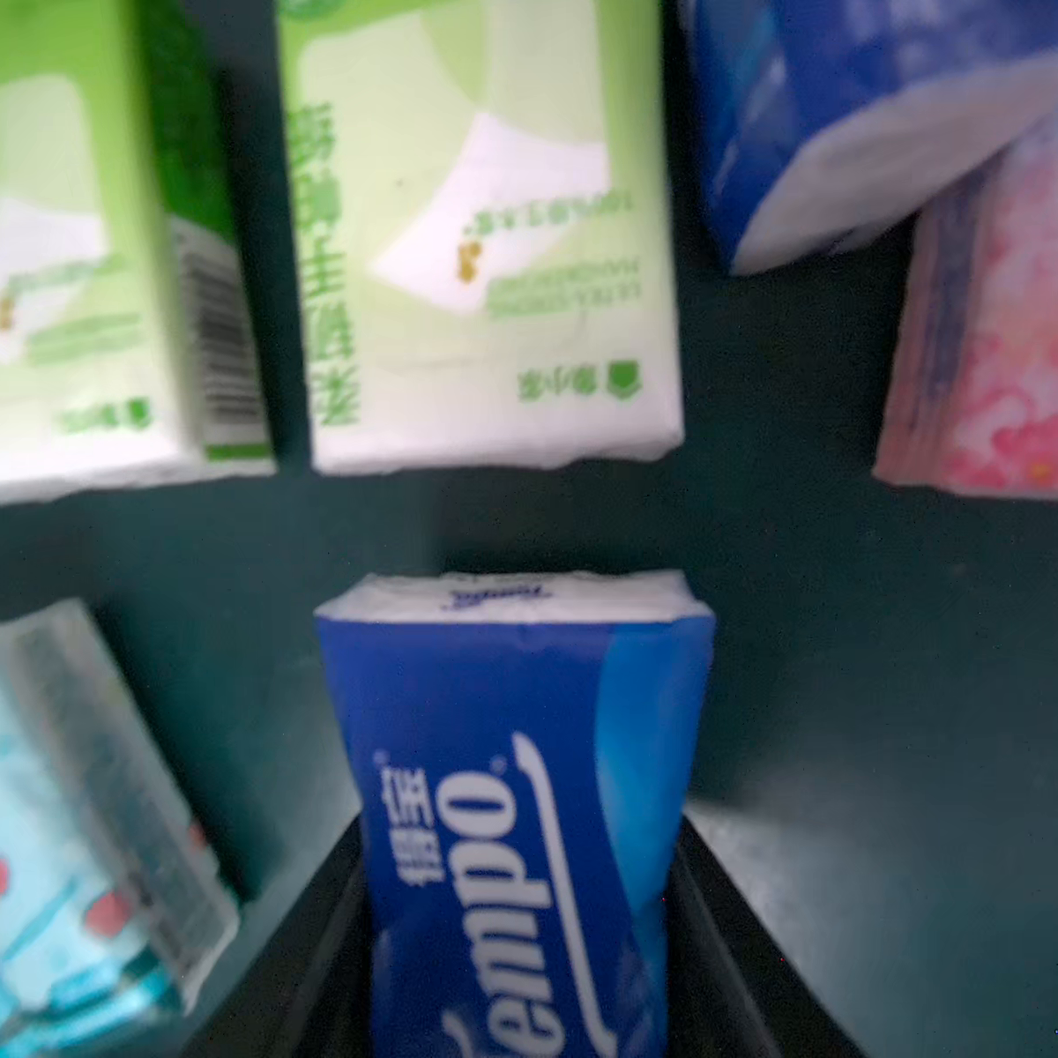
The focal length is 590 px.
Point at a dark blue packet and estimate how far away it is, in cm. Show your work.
Position in the image: (512, 733)
Edge pixels: (361, 818), (681, 814)
Span in pixels = √((681 − 361)² + (818 − 814)²) = 320 px
True span ≈ 3.9 cm
Distance from the camera = focal length × true span / span in pixels = 590 × 3.9 / 320 = 7.2 cm
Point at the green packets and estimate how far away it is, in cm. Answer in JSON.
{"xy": [477, 248], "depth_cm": 8.0}
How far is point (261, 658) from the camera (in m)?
0.128
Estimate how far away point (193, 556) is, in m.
0.128
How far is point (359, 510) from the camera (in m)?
0.121
